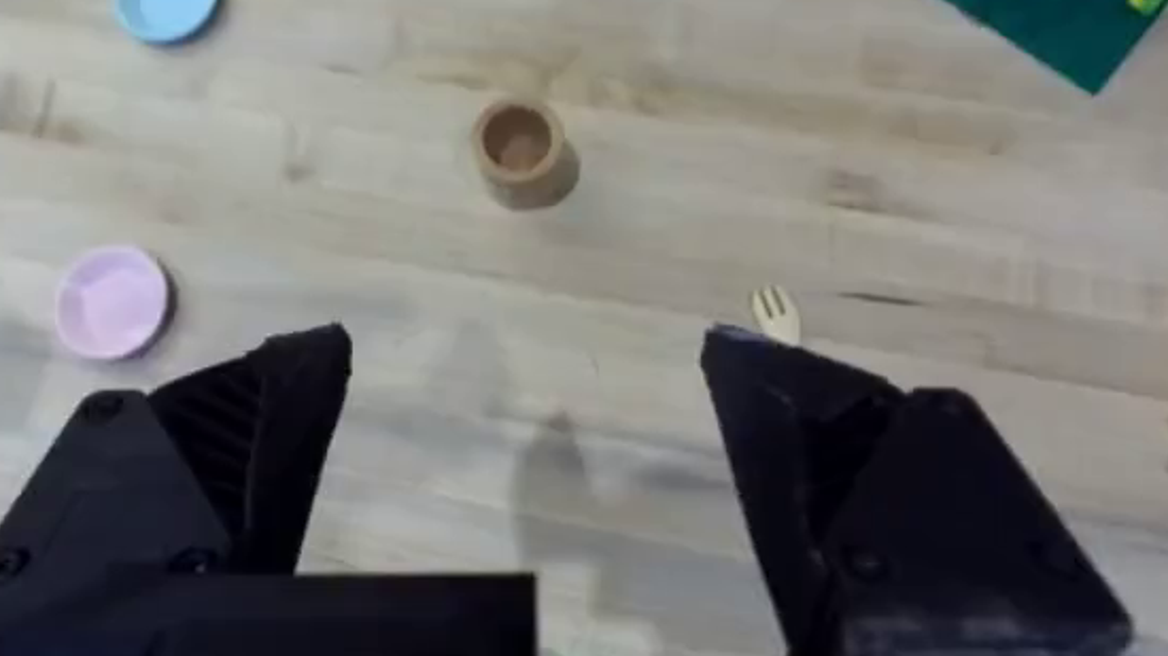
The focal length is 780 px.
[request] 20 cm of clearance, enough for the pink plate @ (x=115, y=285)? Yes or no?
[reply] Yes.
